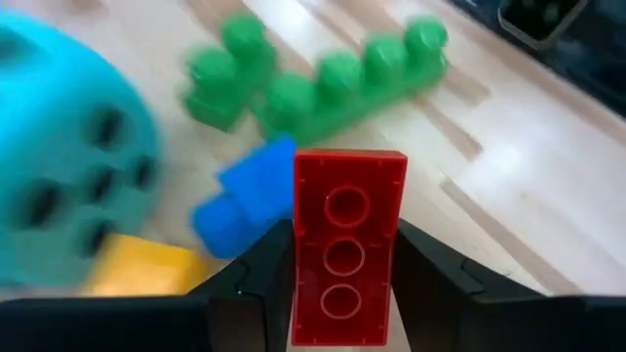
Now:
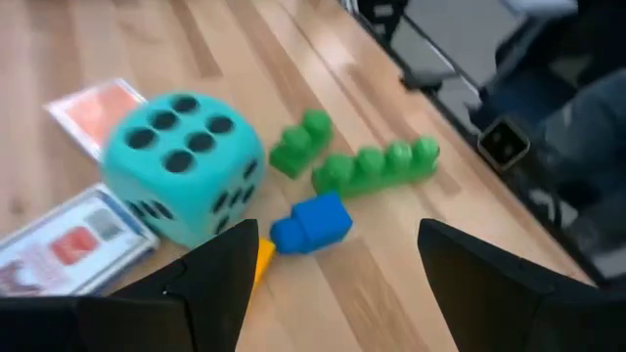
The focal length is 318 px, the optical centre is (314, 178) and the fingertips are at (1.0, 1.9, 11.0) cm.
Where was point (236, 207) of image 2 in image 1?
[121, 201]
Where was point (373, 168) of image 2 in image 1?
[347, 86]
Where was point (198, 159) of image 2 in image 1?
out of view
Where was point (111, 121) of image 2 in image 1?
out of view
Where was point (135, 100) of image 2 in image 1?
out of view
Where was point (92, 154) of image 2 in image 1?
out of view
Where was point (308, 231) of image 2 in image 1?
[247, 209]
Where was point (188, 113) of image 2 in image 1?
out of view
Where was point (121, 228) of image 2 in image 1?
out of view
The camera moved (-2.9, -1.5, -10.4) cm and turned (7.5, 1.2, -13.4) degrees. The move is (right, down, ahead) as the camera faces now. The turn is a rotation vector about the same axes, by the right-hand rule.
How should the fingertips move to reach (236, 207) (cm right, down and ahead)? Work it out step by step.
Same point in image 1: (121, 201)
Lens distortion: small
Corrected for the turn = (121, 201) rotated by (-7.5, -1.2, 13.4) degrees = (105, 196)
Shift in x = 105 - 236 = -131 px
Pixels from centre = 105 - 314 = -209 px
Depth = (focal length · move right - pixels from centre · move ahead) / shift = (318 · (-2.9) - (-209) · (-10.4)) / (-131) = (-922.2 - 2173.6) / (-131) = -3095.8 / (-131) = 23.6 cm
Right of the camera = (x - centre x) · depth / focal length = (236 - 314) · 23.6 / 318 = -5.8 cm
Down from the camera = (y - centre y) · depth / focal length = (207 - 178) · 23.6 / 318 = 2.2 cm
From the fingertips = (right, down, depth) - fingertips = (-5.8, 2.2, 23.6) - (1.0, 1.9, 11.0) = (-6.8, 0.3, 12.6) cm
Between the fingers? no
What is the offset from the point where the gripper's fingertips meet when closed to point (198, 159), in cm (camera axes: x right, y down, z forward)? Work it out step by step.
Same point in image 1: out of view, so can't triangulate
Depth ≈ 18.8 cm
Right of the camera = (x - centre x) · depth / focal length = (198 - 314) · 18.8 / 318 = -6.9 cm
Down from the camera = (y - centre y) · depth / focal length = (159 - 178) · 18.8 / 318 = -1.1 cm
From the fingertips = (right, down, depth) - fingertips = (-6.9, -1.1, 18.8) - (1.0, 1.9, 11.0) = (-7.9, -3.0, 7.8) cm
Between the fingers? no
